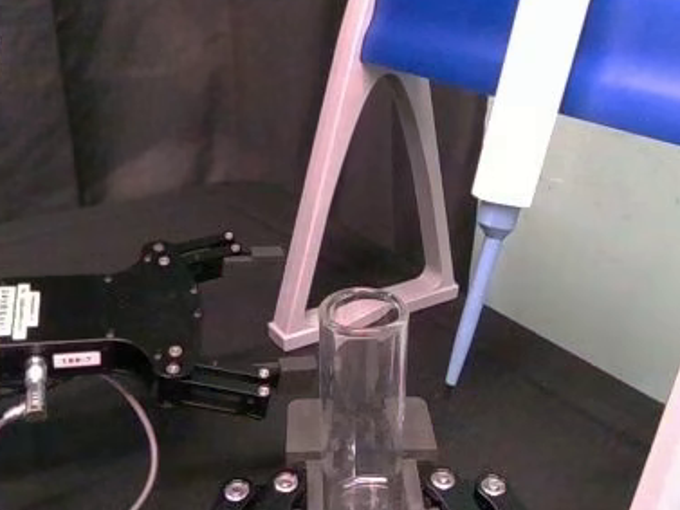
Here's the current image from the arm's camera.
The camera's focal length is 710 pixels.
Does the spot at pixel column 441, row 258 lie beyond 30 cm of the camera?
yep
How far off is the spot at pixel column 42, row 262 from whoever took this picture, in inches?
Seen from the camera, the spot at pixel column 42, row 262 lies at a depth of 25.2 in.
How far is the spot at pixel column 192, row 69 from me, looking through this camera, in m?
The spot at pixel column 192, row 69 is at a depth of 0.766 m.
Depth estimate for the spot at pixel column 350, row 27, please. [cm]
The camera is separated from the spot at pixel column 350, row 27 by 46.4 cm.
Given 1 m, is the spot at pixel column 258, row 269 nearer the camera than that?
yep
